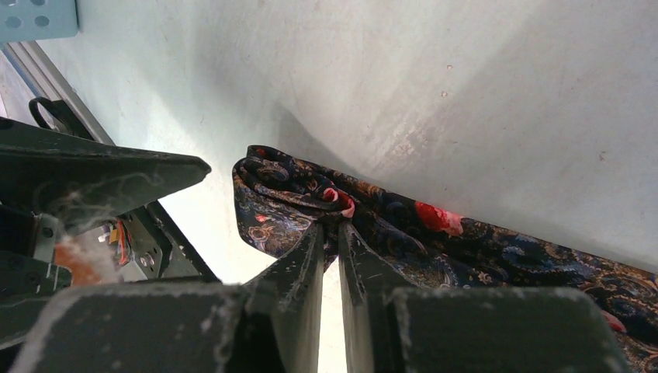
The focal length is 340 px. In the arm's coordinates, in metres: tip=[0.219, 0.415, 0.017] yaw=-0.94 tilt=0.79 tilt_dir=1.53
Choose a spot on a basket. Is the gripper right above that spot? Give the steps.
Basket: pixel (35, 19)
Where the gripper would land: (330, 227)
Gap right in the image ≈ -0.233 m
Gap up in the image ≈ 0.092 m
Image right, in the arm's axes = (cos(yaw), sin(yaw)) = (cos(-0.94), sin(-0.94)) = (0.590, -0.808)
Image up, in the arm's axes = (-sin(yaw), cos(yaw)) = (0.808, 0.590)
Move = gap right × image right + gap up × image up = -0.233 × (0.590, -0.808) + 0.092 × (0.808, 0.590) = (-0.063, 0.243) m
Goal = tip + move = (0.219, 0.415) + (-0.063, 0.243) = (0.156, 0.658) m
Distance to move = √((-0.063)² + 0.243²) = 0.251 m
Lined up (within 0.02 m)? 0.251 ≥ 0.02, so no
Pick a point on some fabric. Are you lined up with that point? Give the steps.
Fabric: pixel (446, 250)
Where the gripper would land: (330, 227)
Gap right in the image ≈ 0.050 m
Gap up in the image ≈ 0.004 m
Image right, in the arm's axes = (cos(yaw), sin(yaw)) = (cos(-0.94), sin(-0.94)) = (0.590, -0.808)
Image up, in the arm's axes = (-sin(yaw), cos(yaw)) = (0.808, 0.590)
Move = gap right × image right + gap up × image up = 0.050 × (0.590, -0.808) + 0.004 × (0.808, 0.590) = (0.033, -0.038) m
Goal = tip + move = (0.219, 0.415) + (0.033, -0.038) = (0.252, 0.377) m
Distance to move = √(0.033² + (-0.038)²) = 0.050 m
Lined up (within 0.02 m)? 0.050 ≥ 0.02, so no
